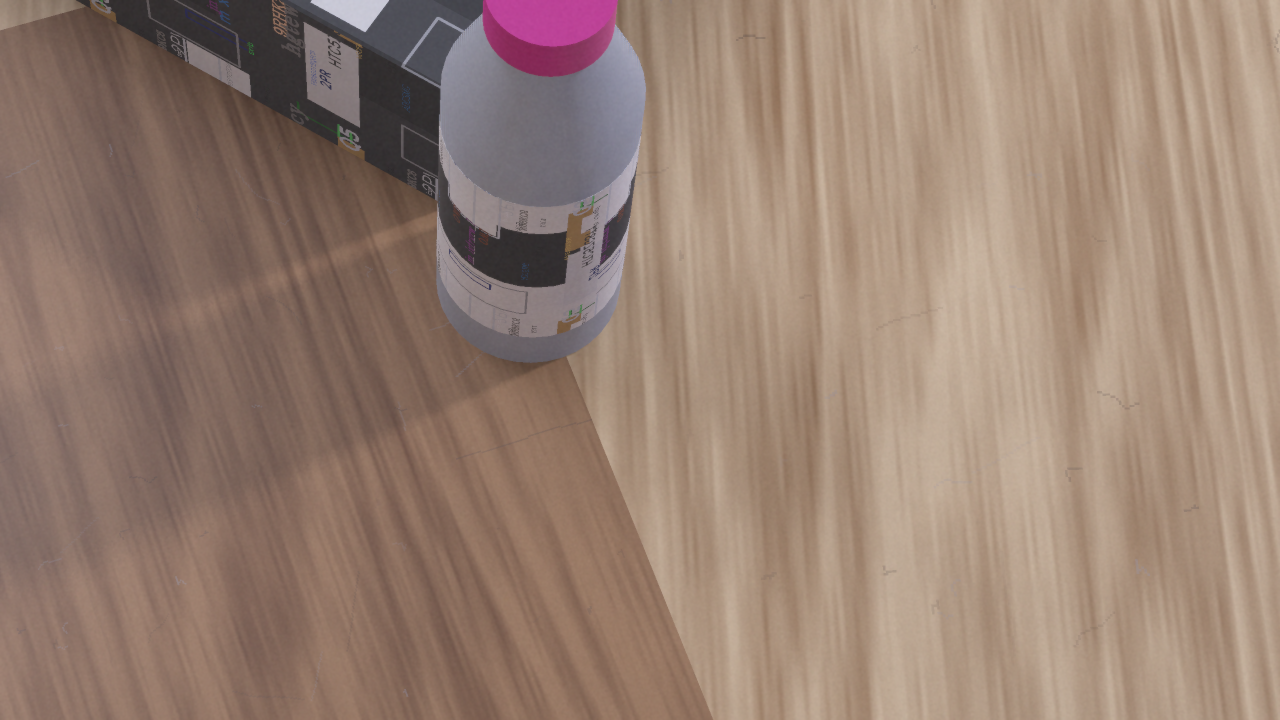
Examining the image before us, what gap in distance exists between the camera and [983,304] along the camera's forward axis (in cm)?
84.7

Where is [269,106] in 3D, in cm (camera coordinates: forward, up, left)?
(85.6, 6.8, 9.9)

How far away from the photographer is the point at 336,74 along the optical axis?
820mm

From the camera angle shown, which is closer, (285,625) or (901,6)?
(285,625)

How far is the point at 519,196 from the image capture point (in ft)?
2.464

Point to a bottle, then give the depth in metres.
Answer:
[536,175], 0.741 metres

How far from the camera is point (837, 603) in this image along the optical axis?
2.648 ft

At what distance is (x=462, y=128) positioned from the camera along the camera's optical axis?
0.743 m

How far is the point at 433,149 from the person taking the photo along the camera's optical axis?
825 mm

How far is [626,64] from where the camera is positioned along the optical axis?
741mm

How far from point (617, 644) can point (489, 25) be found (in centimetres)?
16.9

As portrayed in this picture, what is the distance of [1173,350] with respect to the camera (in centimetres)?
84.5

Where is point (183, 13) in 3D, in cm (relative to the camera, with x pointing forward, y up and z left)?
(83.9, 9.1, 11.9)

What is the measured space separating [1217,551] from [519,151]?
217mm

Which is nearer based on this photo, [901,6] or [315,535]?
[315,535]

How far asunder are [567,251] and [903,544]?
0.118m

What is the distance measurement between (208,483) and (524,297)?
0.307 feet
